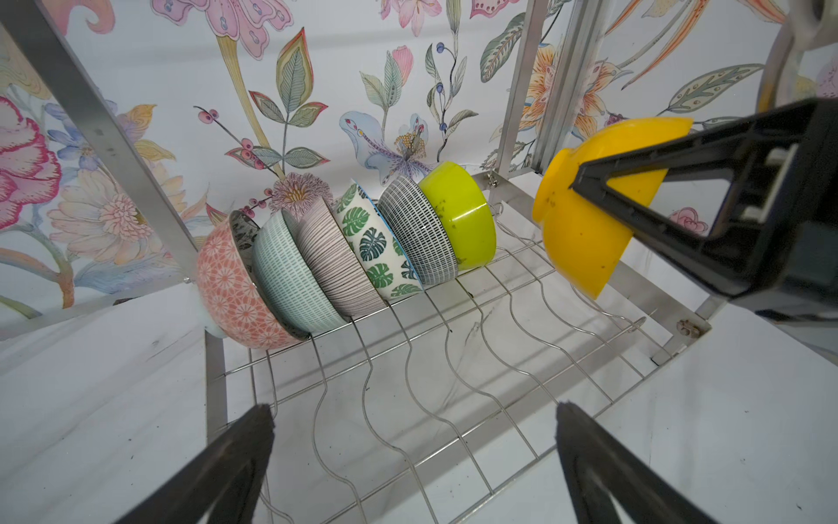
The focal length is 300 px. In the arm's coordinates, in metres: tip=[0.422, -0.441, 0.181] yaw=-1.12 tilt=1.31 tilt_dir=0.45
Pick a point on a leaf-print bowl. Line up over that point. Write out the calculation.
Leaf-print bowl: pixel (374, 240)
Going straight down, the gripper lands: below the picture
Gap right in the picture ≈ -0.030 m
Gap up in the picture ≈ 0.147 m
Picture right, in the arm's axes = (cos(yaw), sin(yaw)) = (cos(-1.12), sin(-1.12)) = (0.436, -0.900)
Picture up, in the arm's axes = (-sin(yaw), cos(yaw)) = (0.900, 0.436)
Move = gap right × picture right + gap up × picture up = -0.030 × (0.436, -0.900) + 0.147 × (0.900, 0.436) = (0.119, 0.091) m
Target = tip + move = (0.422, -0.441) + (0.119, 0.091) = (0.541, -0.350) m
Length of the move = √(0.119² + 0.091²) = 0.150 m
Lined up already (within 0.02 m)? 0.150 ≥ 0.02, so no
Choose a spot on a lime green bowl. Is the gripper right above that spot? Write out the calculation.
Lime green bowl: pixel (463, 213)
Going straight down, the gripper lands: below the picture
Gap right in the picture ≈ 0.046 m
Gap up in the picture ≈ 0.185 m
Picture right, in the arm's axes = (cos(yaw), sin(yaw)) = (cos(-1.12), sin(-1.12)) = (0.436, -0.900)
Picture up, in the arm's axes = (-sin(yaw), cos(yaw)) = (0.900, 0.436)
Move = gap right × picture right + gap up × picture up = 0.046 × (0.436, -0.900) + 0.185 × (0.900, 0.436) = (0.187, 0.039) m
Target = tip + move = (0.422, -0.441) + (0.187, 0.039) = (0.609, -0.402) m
Length of the move = √(0.187² + 0.039²) = 0.191 m
Lined up (within 0.02 m)? 0.191 ≥ 0.02, so no
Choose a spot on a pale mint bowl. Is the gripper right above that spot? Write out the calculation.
Pale mint bowl: pixel (290, 272)
Going straight down, the gripper lands: below the picture
Gap right in the picture ≈ -0.088 m
Gap up in the picture ≈ 0.117 m
Picture right, in the arm's axes = (cos(yaw), sin(yaw)) = (cos(-1.12), sin(-1.12)) = (0.436, -0.900)
Picture up, in the arm's axes = (-sin(yaw), cos(yaw)) = (0.900, 0.436)
Move = gap right × picture right + gap up × picture up = -0.088 × (0.436, -0.900) + 0.117 × (0.900, 0.436) = (0.067, 0.130) m
Target = tip + move = (0.422, -0.441) + (0.067, 0.130) = (0.489, -0.311) m
Length of the move = √(0.067² + 0.130²) = 0.146 m
Lined up (within 0.02 m)? 0.146 ≥ 0.02, so no
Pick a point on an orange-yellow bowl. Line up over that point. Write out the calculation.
Orange-yellow bowl: pixel (576, 236)
Going straight down, the gripper lands: below the picture
Gap right in the picture ≈ 0.097 m
Gap up in the picture ≈ 0.100 m
Picture right, in the arm's axes = (cos(yaw), sin(yaw)) = (cos(-1.12), sin(-1.12)) = (0.436, -0.900)
Picture up, in the arm's axes = (-sin(yaw), cos(yaw)) = (0.900, 0.436)
Move = gap right × picture right + gap up × picture up = 0.097 × (0.436, -0.900) + 0.100 × (0.900, 0.436) = (0.132, -0.044) m
Target = tip + move = (0.422, -0.441) + (0.132, -0.044) = (0.554, -0.485) m
Length of the move = √(0.132² + (-0.044)²) = 0.139 m
Lined up already (within 0.02 m)? 0.139 ≥ 0.02, so no
